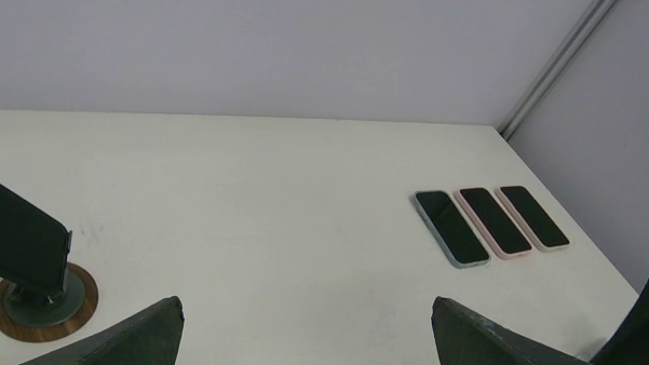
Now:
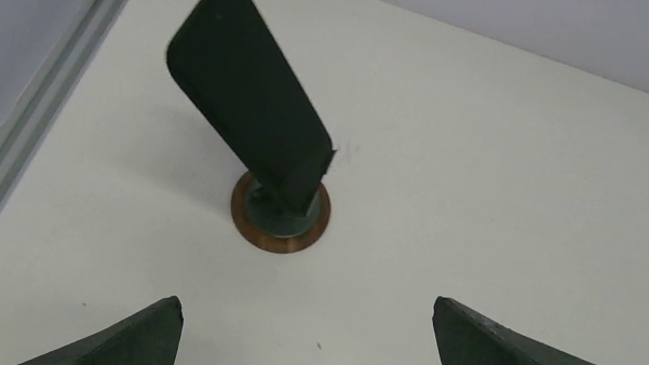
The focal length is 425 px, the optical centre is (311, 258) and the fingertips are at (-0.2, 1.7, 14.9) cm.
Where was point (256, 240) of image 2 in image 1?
[31, 336]
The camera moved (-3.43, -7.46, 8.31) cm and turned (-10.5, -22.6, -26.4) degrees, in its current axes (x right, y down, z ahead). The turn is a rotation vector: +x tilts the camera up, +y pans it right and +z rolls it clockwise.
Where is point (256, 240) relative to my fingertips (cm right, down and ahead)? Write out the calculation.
In image 1: (31, 336)
Lens distortion: small
Corrected for the turn = (31, 336) rotated by (10.5, 22.6, 26.4) degrees = (237, 175)
Disparity in y = 175 − 240 = -65 px
Pixels from centre = 175 − 258 = -83 px
Depth = (focal length × move down − pixels from centre × move ahead) / disparity = (425 × (-7.46) − (-83) × 8.31) / (-65) = (-3170.5 − (-689.73)) / (-65) = -2480.77 / (-65) = 38.2 cm
Right of the camera = (x − centre x) × depth / focal length = (256 − 311) × 38.2 / 425 = -4.9 cm
Down from the camera = (y − centre y) × depth / focal length = (240 − 258) × 38.2 / 425 = -1.6 cm
From the fingertips = (right, down, depth) − fingertips = (-4.9, -1.6, 38.2) − (-0.2, 1.7, 14.9) = (-4.7, -3.3, 23.3) cm
Would the fingertips close on that exact spot? no
